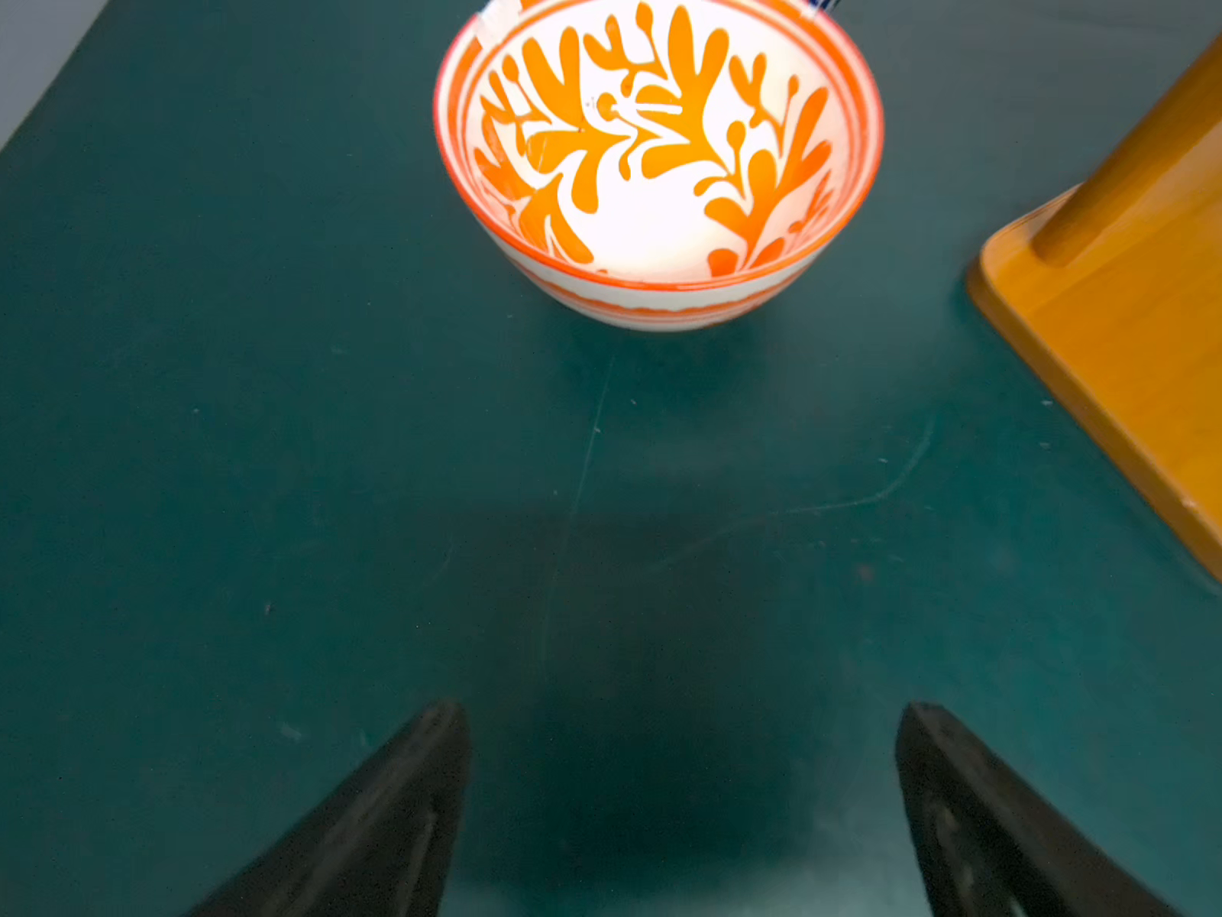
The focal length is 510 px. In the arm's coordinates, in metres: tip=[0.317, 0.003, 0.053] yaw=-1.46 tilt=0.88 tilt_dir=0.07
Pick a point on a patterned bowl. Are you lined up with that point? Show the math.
Patterned bowl: pixel (658, 138)
Spot straight below the gripper: (676, 719)
Error right in the image ≈ -0.008 m
Error up in the image ≈ 0.168 m
Image right, in the arm's axes = (cos(yaw), sin(yaw)) = (cos(-1.46), sin(-1.46)) = (0.111, -0.994)
Image up, in the arm's axes = (-sin(yaw), cos(yaw)) = (0.994, 0.111)
Move = error right × image right + error up × image up = -0.008 × (0.111, -0.994) + 0.168 × (0.994, 0.111) = (0.166, 0.027) m
Target = tip + move = (0.317, 0.003) + (0.166, 0.027) = (0.483, 0.030) m
Length of the move = √(0.166² + 0.027²) = 0.168 m
Lined up (within 0.02 m)? 0.168 ≥ 0.02, so no
